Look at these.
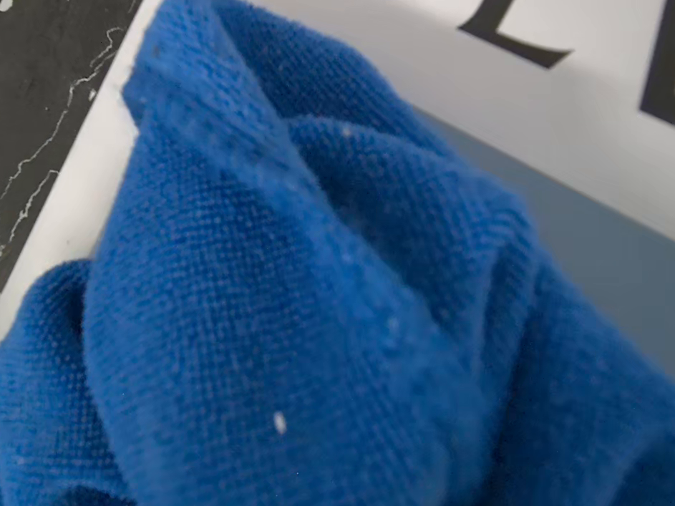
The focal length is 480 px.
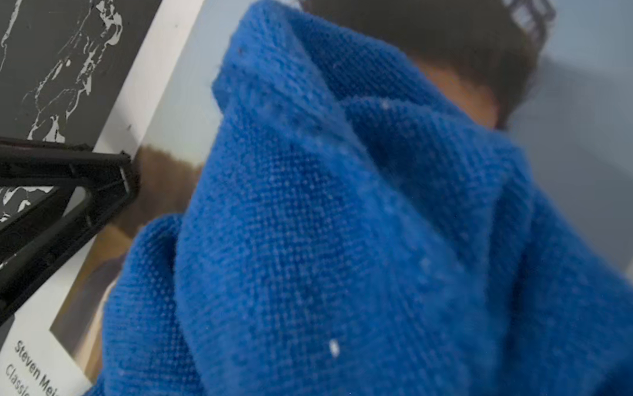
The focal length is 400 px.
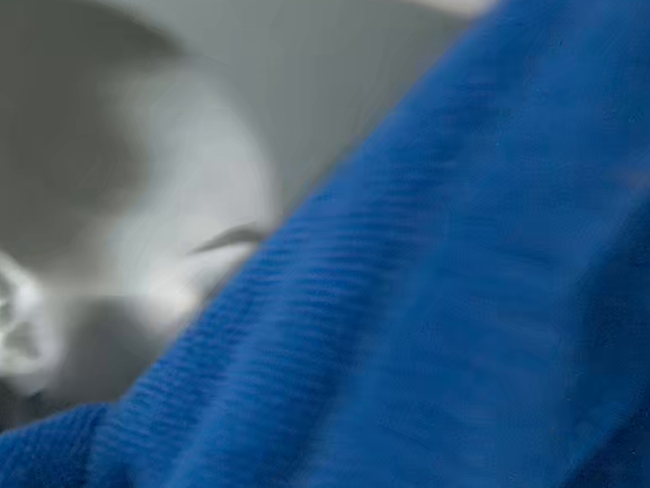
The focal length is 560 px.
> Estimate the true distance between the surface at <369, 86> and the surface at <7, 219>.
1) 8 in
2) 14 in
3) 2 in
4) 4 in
3) 2 in
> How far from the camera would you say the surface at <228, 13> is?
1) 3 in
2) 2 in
1) 3 in
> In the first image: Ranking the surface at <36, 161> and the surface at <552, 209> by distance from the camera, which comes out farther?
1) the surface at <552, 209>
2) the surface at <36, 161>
2) the surface at <36, 161>
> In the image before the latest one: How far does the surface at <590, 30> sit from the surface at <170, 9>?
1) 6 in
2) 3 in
1) 6 in
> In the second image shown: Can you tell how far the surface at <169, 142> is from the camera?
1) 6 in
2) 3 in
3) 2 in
1) 6 in
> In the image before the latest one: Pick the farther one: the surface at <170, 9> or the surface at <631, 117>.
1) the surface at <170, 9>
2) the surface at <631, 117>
1) the surface at <170, 9>
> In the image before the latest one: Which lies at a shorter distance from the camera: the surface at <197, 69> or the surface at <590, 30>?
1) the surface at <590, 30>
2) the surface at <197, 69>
1) the surface at <590, 30>
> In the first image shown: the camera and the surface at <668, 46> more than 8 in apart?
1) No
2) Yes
1) No
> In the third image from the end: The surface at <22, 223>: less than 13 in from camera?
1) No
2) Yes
2) Yes
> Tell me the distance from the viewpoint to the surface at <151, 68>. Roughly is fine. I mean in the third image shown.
3 in.
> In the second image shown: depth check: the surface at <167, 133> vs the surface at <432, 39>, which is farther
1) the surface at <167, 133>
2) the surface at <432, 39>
1) the surface at <167, 133>
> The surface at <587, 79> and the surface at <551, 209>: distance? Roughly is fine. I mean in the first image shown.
1 in.
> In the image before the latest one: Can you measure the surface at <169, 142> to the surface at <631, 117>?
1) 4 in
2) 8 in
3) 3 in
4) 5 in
4) 5 in
